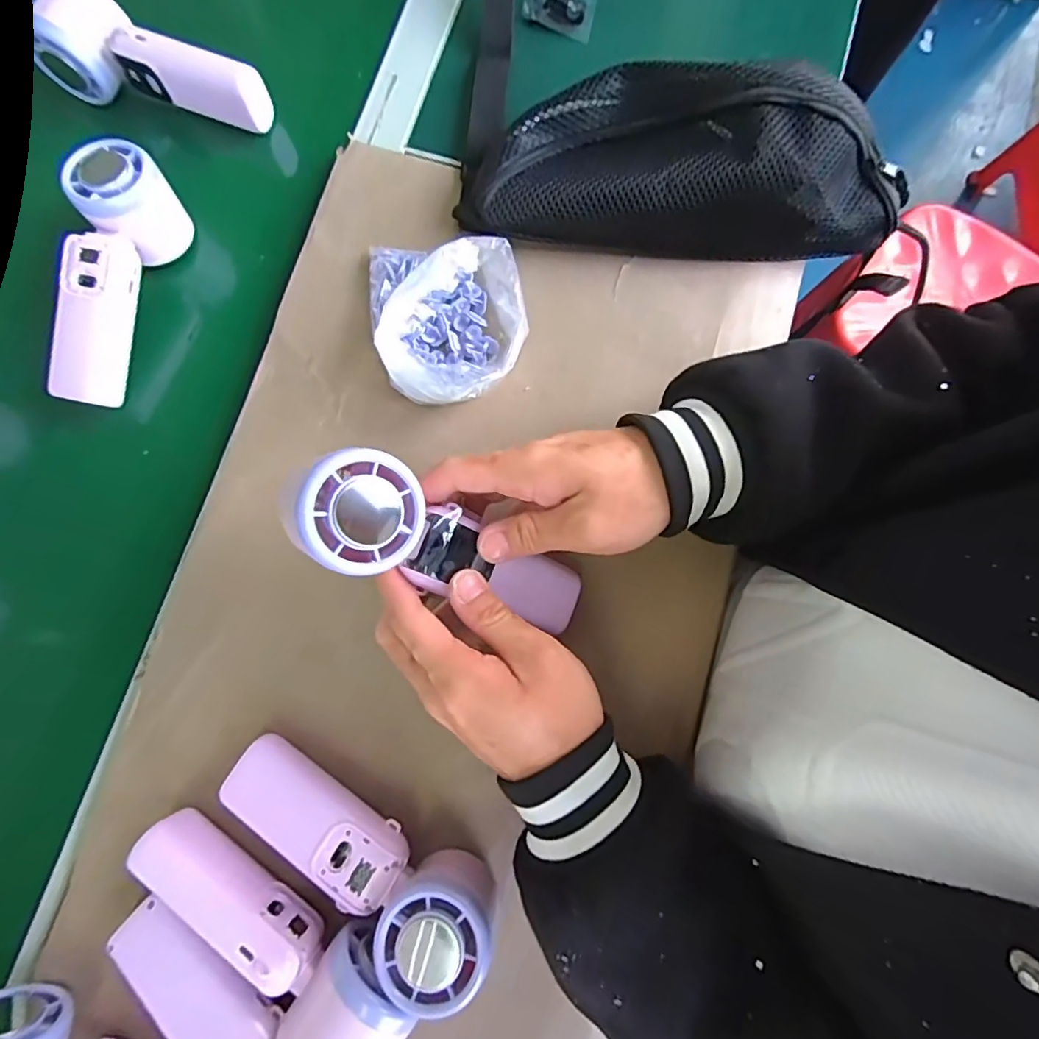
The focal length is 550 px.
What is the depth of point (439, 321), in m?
0.342
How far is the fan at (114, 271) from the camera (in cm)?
36.3
